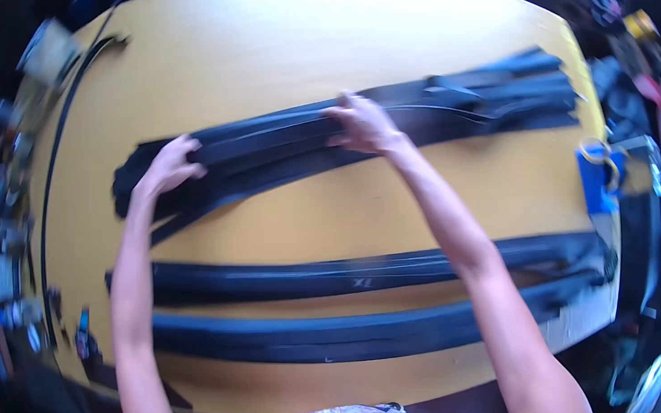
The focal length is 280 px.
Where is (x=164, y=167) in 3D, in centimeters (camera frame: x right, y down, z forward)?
(-27.3, -6.3, 39.1)

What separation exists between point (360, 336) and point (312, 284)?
13.3 cm

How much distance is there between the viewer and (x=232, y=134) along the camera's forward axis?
48.4cm

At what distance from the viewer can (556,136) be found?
0.562 meters

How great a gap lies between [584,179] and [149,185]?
1.038 meters

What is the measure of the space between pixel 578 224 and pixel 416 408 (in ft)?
3.810

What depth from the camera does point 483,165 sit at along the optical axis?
22.11 inches

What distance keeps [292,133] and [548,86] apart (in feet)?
2.438

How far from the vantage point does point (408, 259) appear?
498 millimetres

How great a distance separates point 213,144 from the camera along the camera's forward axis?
0.483m

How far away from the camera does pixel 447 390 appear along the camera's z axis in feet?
1.742

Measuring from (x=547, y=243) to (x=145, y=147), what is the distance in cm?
98.7

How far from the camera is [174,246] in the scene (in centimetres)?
50.7

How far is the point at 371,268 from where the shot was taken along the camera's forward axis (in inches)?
19.88

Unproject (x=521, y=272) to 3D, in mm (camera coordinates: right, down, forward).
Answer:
(435, 153, 513)

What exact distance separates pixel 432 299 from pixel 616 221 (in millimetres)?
805

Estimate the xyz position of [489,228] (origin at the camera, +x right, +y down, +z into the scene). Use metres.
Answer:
(0.365, 0.052, 0.563)

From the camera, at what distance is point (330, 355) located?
510 mm
